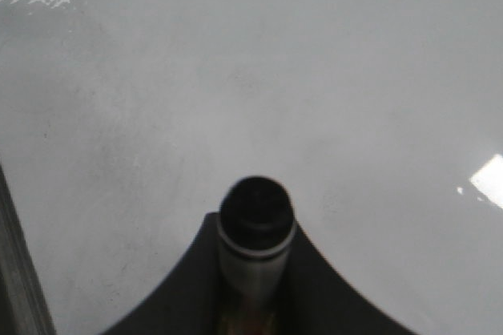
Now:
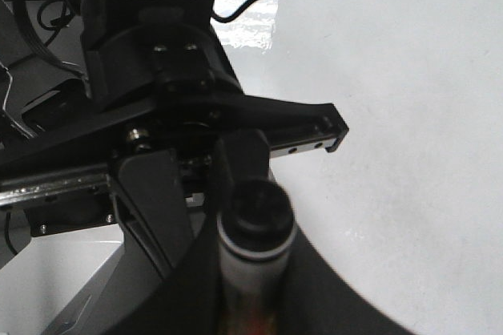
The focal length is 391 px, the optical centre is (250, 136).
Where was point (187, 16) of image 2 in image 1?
moved
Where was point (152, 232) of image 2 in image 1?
moved
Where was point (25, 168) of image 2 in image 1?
moved
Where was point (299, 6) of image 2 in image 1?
out of view
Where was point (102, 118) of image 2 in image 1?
moved
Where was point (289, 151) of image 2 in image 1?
moved
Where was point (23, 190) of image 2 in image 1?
moved
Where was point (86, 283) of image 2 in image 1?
out of view
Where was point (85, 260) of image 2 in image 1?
out of view
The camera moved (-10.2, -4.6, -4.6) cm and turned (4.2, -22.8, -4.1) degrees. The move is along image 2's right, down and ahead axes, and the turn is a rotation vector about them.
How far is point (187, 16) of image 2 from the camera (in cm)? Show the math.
Same point in image 1: it moved, so can't triangulate
Estimated depth ≈ 18.2 cm
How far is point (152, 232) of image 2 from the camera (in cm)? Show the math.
Same point in image 1: it moved, so can't triangulate
Estimated depth ≈ 13.6 cm
